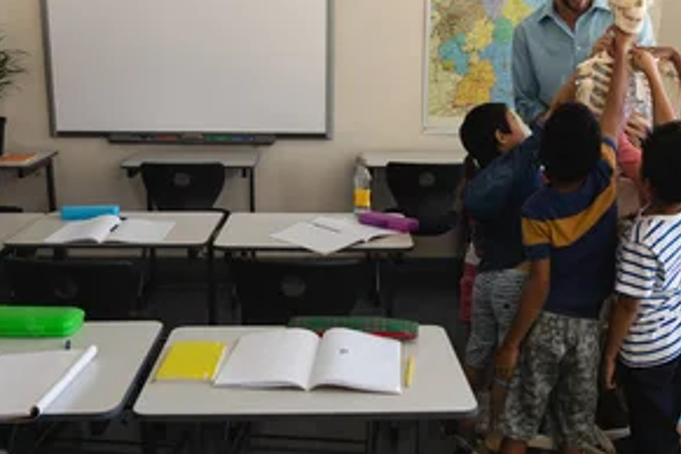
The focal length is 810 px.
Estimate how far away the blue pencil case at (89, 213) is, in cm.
334.4
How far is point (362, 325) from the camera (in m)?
2.17
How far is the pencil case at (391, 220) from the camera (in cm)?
321.1
